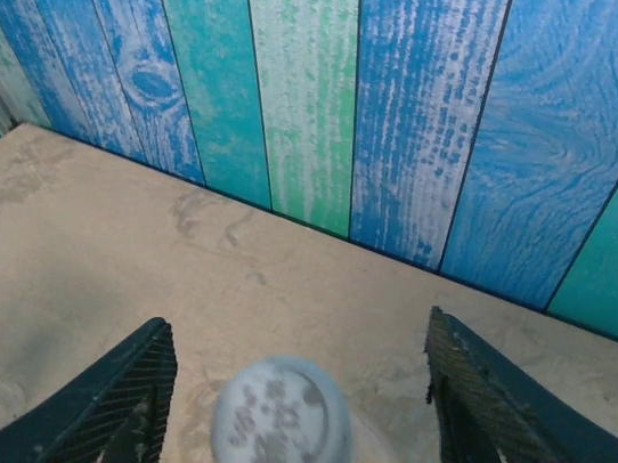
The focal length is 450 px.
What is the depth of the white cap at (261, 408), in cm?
9.3
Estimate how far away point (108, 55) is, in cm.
48.4
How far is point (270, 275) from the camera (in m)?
0.425
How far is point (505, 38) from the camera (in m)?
0.273
